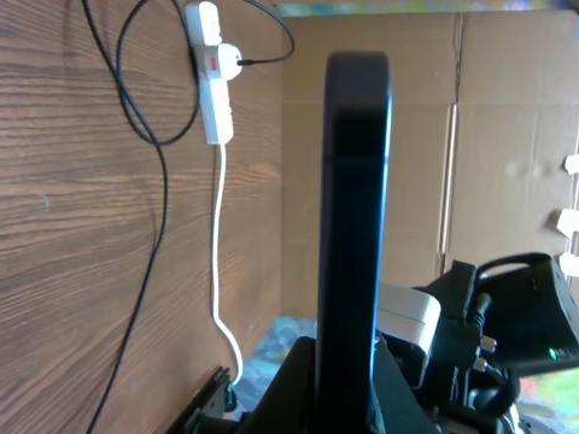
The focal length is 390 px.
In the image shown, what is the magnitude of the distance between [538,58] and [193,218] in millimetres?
859

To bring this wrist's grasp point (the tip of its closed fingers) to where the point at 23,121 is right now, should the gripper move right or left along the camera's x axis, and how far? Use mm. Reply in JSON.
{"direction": "left", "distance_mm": 224}

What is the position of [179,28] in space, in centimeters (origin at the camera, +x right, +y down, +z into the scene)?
(-15.0, -26.0, 55.2)

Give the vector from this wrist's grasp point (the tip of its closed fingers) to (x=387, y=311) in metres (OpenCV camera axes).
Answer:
(0.031, 0.003, 0.056)

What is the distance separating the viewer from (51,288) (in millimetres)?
373

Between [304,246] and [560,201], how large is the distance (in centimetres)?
66.0

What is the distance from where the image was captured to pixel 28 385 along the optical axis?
356mm

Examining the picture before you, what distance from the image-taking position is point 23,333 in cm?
34.9

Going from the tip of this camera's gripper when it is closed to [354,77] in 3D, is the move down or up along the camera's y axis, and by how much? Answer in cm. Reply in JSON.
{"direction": "up", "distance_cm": 5.2}

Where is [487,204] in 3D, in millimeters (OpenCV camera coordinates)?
(502, -32, 949)

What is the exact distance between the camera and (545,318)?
0.208 metres

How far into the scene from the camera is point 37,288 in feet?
1.182

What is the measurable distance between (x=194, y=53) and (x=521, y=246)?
0.869 meters

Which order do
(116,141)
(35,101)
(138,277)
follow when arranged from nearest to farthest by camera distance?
(35,101)
(116,141)
(138,277)

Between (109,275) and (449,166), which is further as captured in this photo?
(449,166)

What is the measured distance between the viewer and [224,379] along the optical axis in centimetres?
72.0

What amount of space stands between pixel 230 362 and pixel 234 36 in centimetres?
62.3

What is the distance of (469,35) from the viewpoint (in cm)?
89.9

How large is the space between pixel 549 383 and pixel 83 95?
120.8cm

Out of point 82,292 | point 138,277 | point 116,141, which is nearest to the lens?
point 82,292

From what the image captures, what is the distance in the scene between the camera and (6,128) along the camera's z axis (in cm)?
32.6

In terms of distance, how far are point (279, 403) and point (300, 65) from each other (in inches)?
41.01

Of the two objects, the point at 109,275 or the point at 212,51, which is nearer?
the point at 109,275

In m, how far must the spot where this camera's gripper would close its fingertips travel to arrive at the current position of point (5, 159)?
0.335

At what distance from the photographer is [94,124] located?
41.4 cm

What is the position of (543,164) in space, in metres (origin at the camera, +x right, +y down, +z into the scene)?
(0.619, -0.128, 0.900)

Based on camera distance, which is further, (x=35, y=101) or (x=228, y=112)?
(x=228, y=112)
